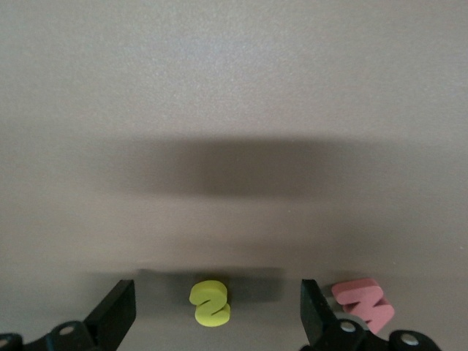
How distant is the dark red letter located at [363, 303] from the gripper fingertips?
8 centimeters
